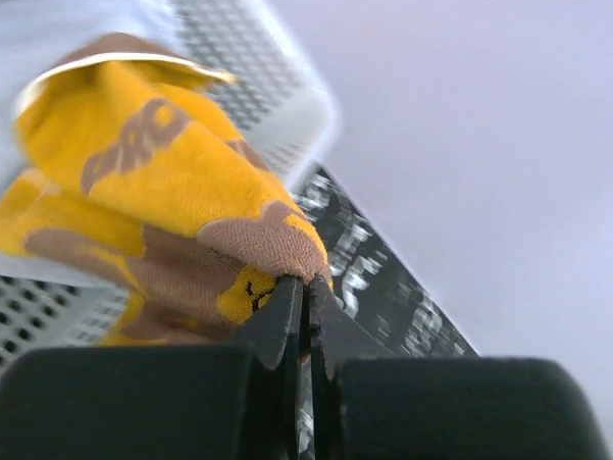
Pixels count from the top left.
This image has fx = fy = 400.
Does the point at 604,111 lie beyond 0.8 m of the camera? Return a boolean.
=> False
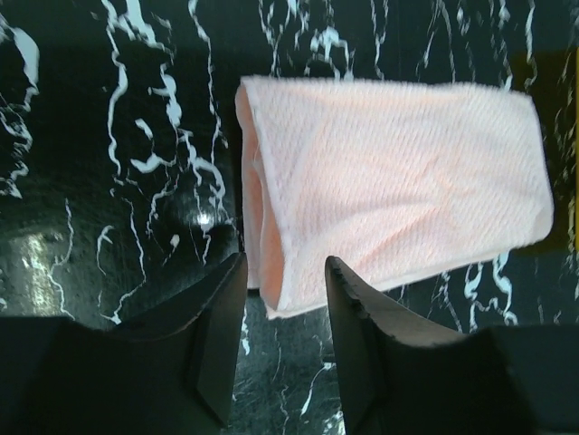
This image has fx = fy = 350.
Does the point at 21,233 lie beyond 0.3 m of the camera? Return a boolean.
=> False
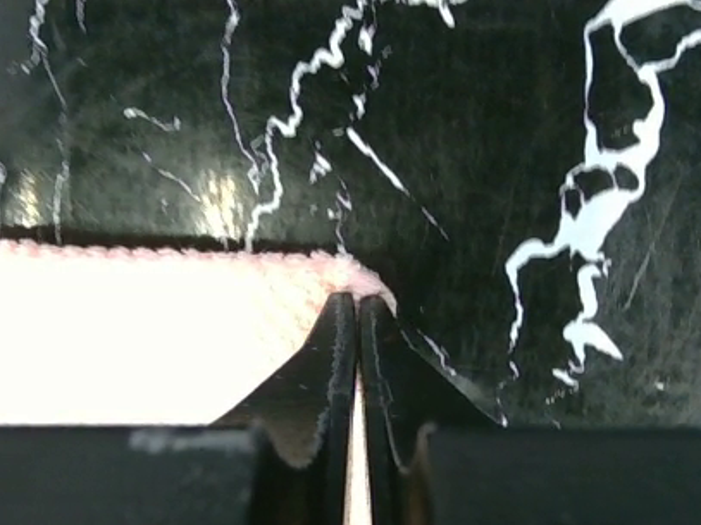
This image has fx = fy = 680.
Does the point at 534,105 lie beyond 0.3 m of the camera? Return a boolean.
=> False
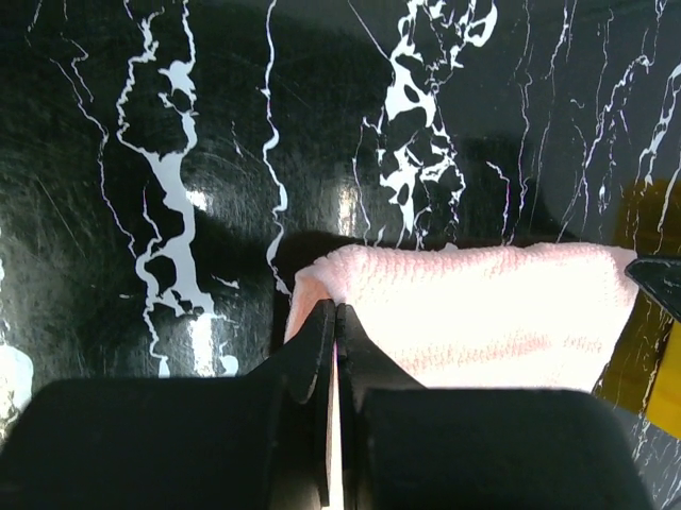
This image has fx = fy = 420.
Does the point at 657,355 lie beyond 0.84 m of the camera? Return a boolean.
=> False
